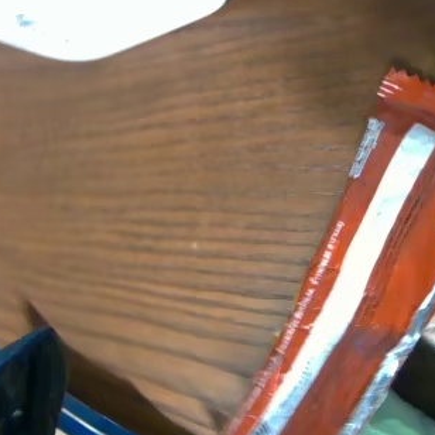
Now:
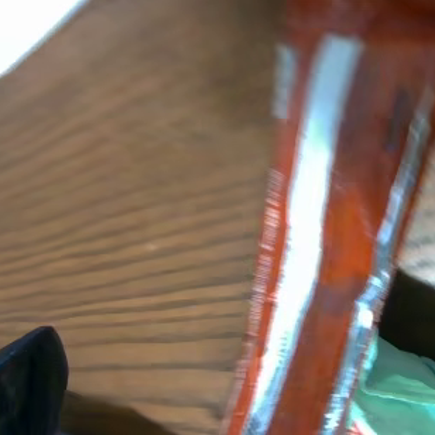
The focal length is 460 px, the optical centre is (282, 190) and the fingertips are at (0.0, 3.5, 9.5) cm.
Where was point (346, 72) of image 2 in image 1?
[424, 157]
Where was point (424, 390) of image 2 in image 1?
out of view
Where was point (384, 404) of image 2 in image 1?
out of view
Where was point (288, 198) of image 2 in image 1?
[345, 246]
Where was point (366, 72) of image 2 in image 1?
out of view
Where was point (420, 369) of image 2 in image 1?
[414, 420]
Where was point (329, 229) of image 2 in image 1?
[375, 284]
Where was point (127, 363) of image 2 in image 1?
[139, 340]
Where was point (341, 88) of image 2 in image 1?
[415, 169]
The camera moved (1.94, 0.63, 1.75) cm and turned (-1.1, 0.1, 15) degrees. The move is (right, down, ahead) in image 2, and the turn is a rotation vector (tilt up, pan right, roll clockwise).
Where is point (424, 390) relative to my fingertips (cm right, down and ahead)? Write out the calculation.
Same point in image 1: out of view, so can't triangulate
Estimated depth ~ 12.6 cm
Right of the camera = (x - centre x) * depth / focal length = (424 - 282) * 12.6 / 460 = 3.9 cm
Down from the camera = (y - centre y) * depth / focal length = (390 - 190) * 12.6 / 460 = 5.5 cm
From the fingertips = (right, down, depth) - fingertips = (3.9, 5.5, 12.6) - (0.0, 3.5, 9.5) = (3.9, 2.0, 3.1) cm
Would closing now pinch that exact spot? no
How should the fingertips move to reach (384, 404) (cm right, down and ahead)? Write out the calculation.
Same point in image 1: out of view, so can't triangulate
Estimated depth ~ 13.2 cm
Right of the camera = (x - centre x) * depth / focal length = (384 - 282) * 13.2 / 460 = 2.9 cm
Down from the camera = (y - centre y) * depth / focal length = (404 - 190) * 13.2 / 460 = 6.1 cm
From the fingertips = (right, down, depth) - fingertips = (2.9, 6.1, 13.2) - (0.0, 3.5, 9.5) = (2.9, 2.6, 3.7) cm
Would closing now pinch that exact spot? no
